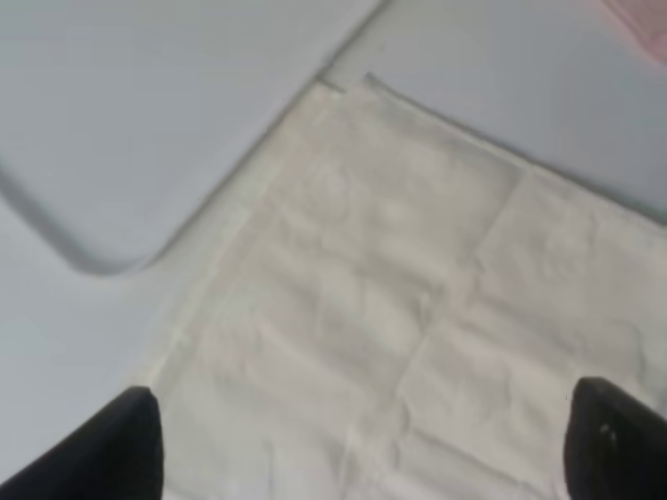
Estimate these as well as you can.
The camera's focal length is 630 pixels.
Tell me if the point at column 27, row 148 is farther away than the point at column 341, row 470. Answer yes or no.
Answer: yes
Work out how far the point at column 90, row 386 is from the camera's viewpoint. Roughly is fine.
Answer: 345 millimetres
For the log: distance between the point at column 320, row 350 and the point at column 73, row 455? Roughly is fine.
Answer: 254 millimetres
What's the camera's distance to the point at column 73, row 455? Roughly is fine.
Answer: 84 millimetres
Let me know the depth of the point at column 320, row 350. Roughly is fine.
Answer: 335 millimetres
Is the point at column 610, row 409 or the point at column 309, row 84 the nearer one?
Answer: the point at column 610, row 409
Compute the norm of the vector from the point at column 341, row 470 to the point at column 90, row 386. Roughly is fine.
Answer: 142 millimetres
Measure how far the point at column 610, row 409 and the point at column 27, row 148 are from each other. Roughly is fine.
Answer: 370 millimetres
